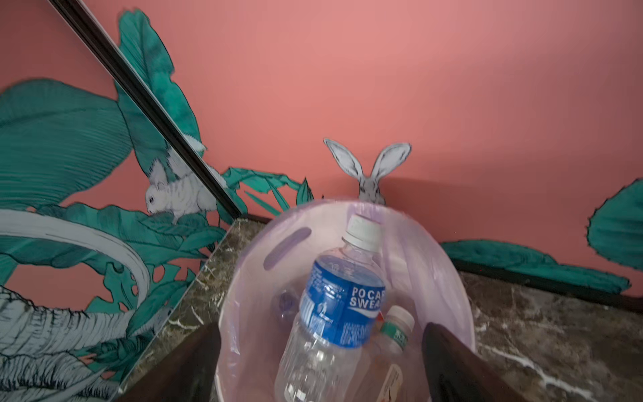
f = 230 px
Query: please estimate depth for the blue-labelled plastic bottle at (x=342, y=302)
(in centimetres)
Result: It's about 20.0 cm away.
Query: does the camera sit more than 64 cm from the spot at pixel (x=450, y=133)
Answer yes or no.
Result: no
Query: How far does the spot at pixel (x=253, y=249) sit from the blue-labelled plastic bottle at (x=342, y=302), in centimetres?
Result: Best guess: 14.8 cm.
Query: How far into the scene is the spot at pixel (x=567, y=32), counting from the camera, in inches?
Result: 9.0 in.
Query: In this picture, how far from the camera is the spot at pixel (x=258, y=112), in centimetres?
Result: Around 47.5 cm.
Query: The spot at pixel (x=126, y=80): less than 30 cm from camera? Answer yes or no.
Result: no
